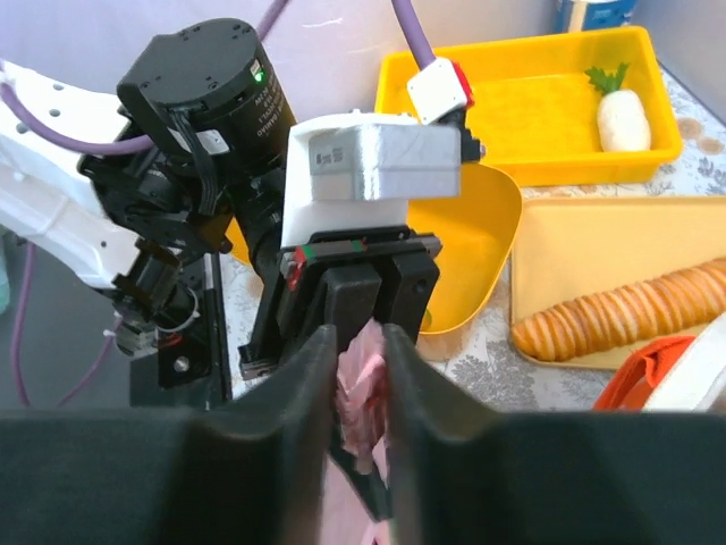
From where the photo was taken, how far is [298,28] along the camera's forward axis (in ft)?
2.07

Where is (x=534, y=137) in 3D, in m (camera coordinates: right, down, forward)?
(0.243, -0.198, 0.628)

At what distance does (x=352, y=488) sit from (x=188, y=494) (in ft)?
0.65

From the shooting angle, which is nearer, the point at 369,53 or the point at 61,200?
the point at 61,200

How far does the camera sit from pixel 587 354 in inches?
18.32

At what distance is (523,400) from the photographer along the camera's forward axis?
46.4 cm

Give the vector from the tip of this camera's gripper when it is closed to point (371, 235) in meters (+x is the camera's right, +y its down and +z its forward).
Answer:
(0.005, -0.037, 0.044)

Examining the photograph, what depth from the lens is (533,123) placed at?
2.108ft

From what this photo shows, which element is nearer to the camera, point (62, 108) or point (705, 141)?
point (62, 108)

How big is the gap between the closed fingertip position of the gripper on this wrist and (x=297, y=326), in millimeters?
57

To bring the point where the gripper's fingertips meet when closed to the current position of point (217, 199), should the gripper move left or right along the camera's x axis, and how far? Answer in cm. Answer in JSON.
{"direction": "left", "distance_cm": 7.8}

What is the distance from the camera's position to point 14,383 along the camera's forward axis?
614 mm

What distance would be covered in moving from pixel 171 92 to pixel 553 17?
0.74 m

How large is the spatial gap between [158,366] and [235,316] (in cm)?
11.7

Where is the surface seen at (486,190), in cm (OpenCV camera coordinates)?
(13.7, -9.8, 49.8)

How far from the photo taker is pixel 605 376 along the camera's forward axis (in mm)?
458

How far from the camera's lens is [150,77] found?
190mm

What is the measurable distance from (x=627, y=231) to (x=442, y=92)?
1.534 feet

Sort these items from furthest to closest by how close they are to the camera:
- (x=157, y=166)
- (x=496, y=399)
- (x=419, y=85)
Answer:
1. (x=496, y=399)
2. (x=157, y=166)
3. (x=419, y=85)

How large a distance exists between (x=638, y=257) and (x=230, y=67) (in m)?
0.50

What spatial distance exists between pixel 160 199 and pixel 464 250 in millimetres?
390

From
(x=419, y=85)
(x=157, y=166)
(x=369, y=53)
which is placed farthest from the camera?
(x=369, y=53)

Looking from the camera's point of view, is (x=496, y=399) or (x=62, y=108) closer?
(x=62, y=108)

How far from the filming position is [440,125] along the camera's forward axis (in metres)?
0.16

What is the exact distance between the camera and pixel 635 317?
0.45 metres

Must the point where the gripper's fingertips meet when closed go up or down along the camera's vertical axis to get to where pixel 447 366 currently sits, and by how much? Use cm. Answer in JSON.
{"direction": "down", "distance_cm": 8.0}

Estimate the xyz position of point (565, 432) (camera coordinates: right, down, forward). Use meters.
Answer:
(0.015, 0.011, 0.033)
